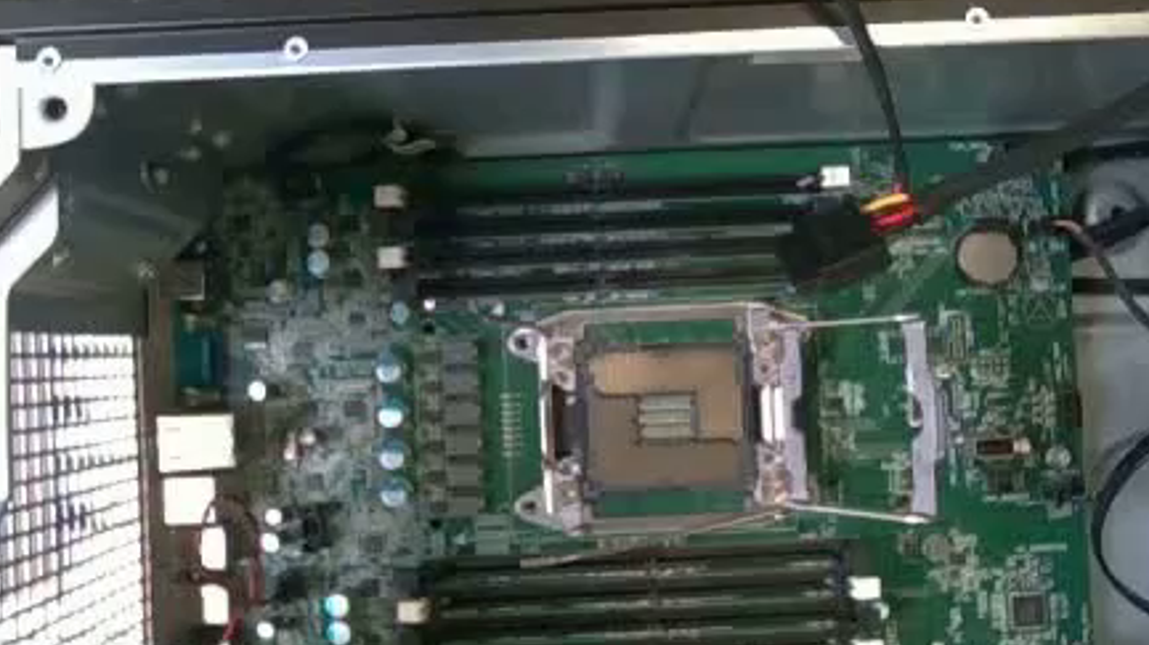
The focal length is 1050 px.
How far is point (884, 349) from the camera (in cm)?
36.2
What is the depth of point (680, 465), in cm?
35.8
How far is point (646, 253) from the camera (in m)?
0.361
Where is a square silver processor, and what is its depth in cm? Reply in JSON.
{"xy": [662, 418], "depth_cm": 35.9}
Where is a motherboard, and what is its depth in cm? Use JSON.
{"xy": [561, 452], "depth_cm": 35.8}
